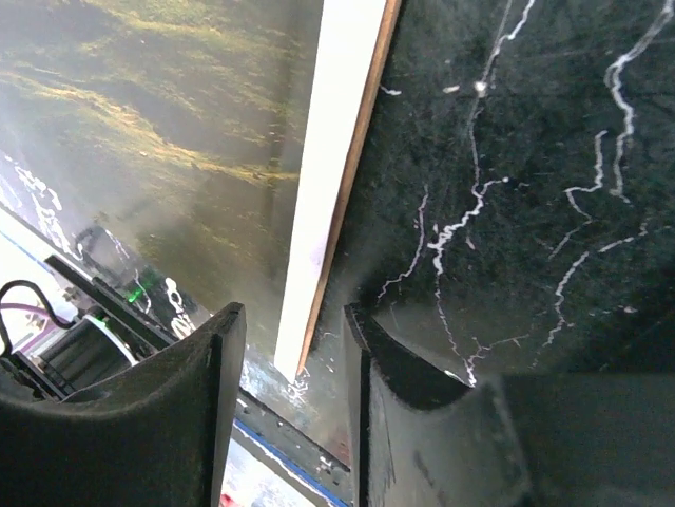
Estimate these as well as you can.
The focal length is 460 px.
[INFO] depth of the spot at pixel (x=143, y=102) (cm): 14
[INFO] depth margin the spot at pixel (x=70, y=121) over the spot at pixel (x=538, y=158) (cm): 10
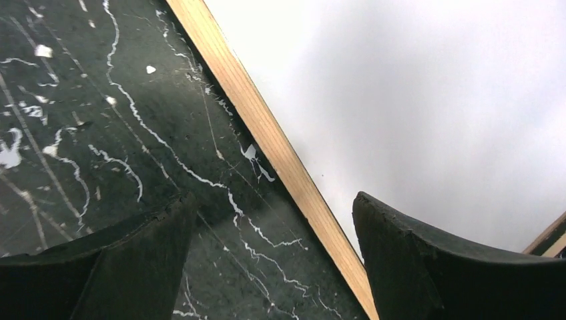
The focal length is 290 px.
[INFO] depth of the spot at pixel (x=389, y=161) (cm): 22
[INFO] depth margin the spot at pixel (x=367, y=283) over the spot at pixel (x=262, y=111) (cm): 5
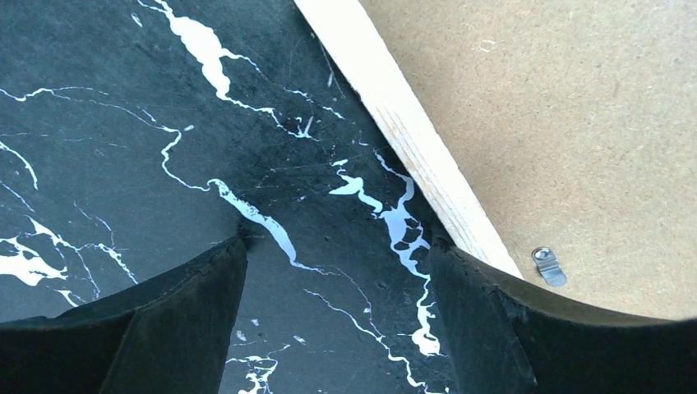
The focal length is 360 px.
[INFO] depth of the spot at pixel (x=270, y=295) (cm): 16
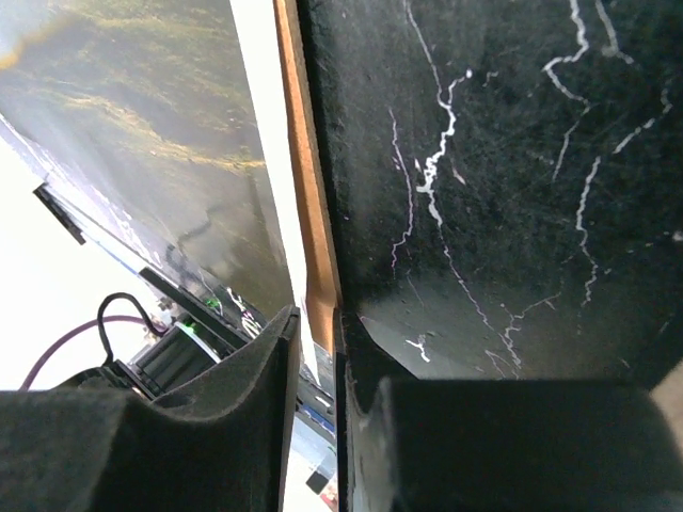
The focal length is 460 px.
[INFO] depth of the spot at pixel (x=66, y=182) (cm): 38
